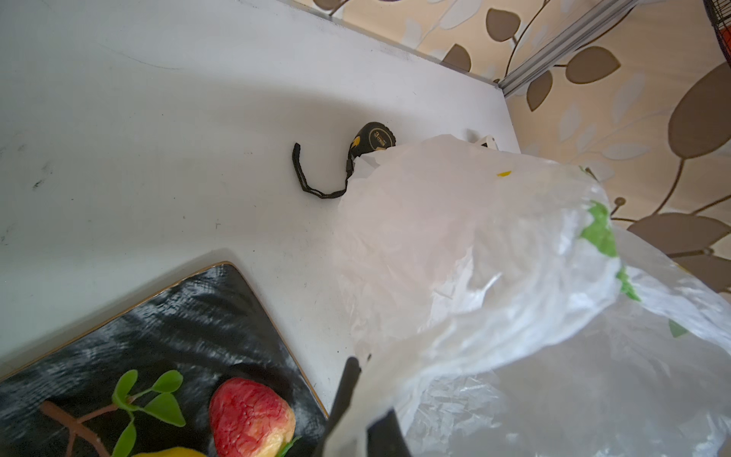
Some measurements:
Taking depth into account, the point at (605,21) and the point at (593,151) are 0.25m apart.
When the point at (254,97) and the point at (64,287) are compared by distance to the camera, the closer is the point at (64,287).
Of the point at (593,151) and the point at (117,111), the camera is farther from the point at (593,151).
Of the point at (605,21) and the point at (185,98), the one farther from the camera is the point at (605,21).
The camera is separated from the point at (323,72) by 0.38m.
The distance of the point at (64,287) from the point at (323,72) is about 0.36m.
